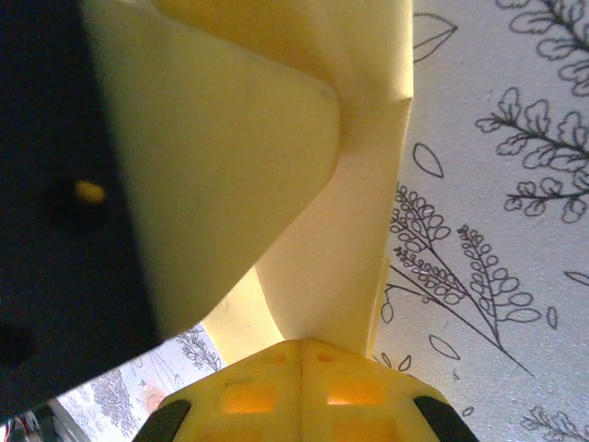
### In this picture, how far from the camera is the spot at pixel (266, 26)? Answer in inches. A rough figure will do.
3 inches

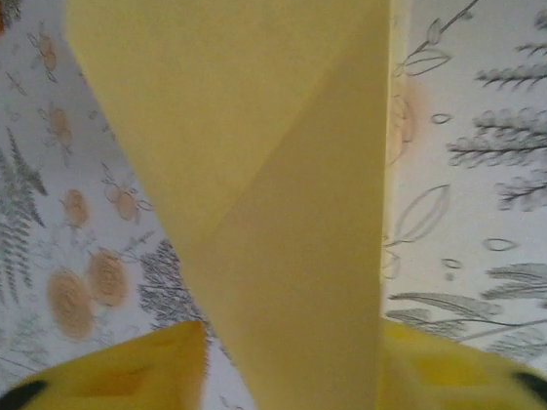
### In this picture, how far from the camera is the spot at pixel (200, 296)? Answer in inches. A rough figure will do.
6 inches

